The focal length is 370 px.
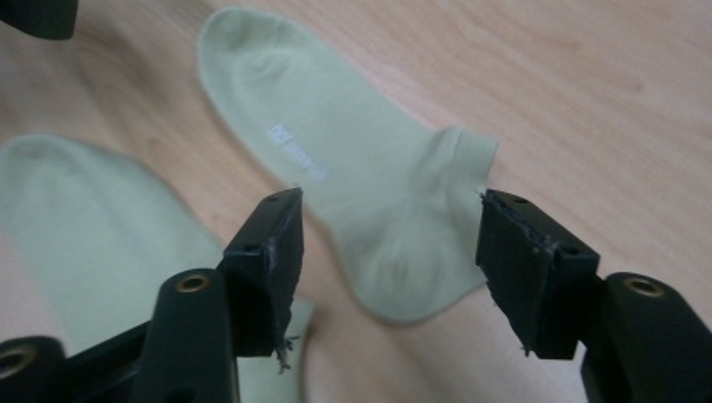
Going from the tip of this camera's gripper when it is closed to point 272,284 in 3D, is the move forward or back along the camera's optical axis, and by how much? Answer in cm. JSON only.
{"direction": "back", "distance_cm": 4.0}

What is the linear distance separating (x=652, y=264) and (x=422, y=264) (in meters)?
0.106

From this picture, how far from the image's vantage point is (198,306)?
0.062m

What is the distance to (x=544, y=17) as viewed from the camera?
0.229 metres

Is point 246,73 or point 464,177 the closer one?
point 464,177

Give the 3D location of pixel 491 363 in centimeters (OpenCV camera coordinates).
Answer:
(5.6, 6.7, 15.0)

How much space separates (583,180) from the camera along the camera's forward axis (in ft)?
0.603

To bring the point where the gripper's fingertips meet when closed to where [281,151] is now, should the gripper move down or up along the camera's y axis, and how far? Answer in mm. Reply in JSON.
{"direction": "up", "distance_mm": 32}

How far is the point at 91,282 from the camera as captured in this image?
162mm

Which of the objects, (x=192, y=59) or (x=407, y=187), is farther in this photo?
(x=192, y=59)

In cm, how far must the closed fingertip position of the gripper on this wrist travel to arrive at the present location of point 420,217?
6.7

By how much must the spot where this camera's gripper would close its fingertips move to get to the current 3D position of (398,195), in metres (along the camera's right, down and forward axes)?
(0.013, -0.009, 0.067)

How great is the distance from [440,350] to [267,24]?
208mm

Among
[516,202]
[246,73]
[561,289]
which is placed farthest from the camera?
[246,73]

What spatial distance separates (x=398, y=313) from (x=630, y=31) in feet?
0.745

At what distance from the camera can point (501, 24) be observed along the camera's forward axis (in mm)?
226

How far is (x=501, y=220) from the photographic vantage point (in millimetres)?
89

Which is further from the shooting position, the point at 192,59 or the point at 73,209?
the point at 192,59

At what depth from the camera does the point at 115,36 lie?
0.223m

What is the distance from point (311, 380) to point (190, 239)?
8.4 centimetres

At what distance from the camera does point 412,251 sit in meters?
0.168

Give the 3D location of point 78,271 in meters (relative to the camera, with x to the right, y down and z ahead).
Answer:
(-0.126, 0.032, 0.164)

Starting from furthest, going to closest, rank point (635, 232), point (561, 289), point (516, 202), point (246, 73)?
point (246, 73), point (635, 232), point (516, 202), point (561, 289)

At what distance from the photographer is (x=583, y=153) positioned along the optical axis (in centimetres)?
19.0

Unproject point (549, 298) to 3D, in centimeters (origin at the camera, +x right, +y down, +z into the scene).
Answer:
(3.8, 1.9, 7.2)

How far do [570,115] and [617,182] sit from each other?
43 millimetres

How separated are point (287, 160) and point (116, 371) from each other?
135 mm
